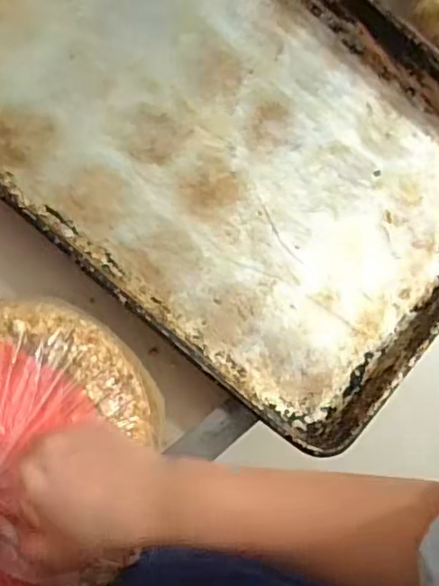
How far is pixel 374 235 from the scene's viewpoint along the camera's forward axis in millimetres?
653

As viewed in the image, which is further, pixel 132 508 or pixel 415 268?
pixel 415 268

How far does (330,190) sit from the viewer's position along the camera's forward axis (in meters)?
0.660

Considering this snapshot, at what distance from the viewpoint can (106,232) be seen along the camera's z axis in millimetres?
605

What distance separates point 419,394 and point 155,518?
1.240 metres

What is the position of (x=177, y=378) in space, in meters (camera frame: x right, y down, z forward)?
(-0.041, 0.085, 0.581)

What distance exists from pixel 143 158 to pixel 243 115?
116 mm

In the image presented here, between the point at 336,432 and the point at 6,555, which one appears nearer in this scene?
the point at 6,555

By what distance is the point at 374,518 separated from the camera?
0.344m

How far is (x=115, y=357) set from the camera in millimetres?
479

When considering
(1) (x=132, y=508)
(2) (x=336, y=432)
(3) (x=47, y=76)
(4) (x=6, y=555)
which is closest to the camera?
(1) (x=132, y=508)

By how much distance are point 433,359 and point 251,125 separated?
1.004m

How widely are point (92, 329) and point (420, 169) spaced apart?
399 millimetres

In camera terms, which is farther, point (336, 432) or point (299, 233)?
point (299, 233)

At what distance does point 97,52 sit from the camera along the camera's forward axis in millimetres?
651

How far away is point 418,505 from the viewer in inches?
13.44

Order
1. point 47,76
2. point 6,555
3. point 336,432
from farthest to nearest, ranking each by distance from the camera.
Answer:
point 47,76 > point 336,432 > point 6,555

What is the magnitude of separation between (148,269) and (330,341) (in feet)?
0.646

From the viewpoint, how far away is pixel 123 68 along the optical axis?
65.1 cm

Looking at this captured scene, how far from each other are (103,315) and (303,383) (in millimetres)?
210

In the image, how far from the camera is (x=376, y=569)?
339 mm

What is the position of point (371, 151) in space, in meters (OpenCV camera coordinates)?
(0.161, -0.145, 0.672)

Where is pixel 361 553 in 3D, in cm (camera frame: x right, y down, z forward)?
(8.4, 15.5, 34.2)
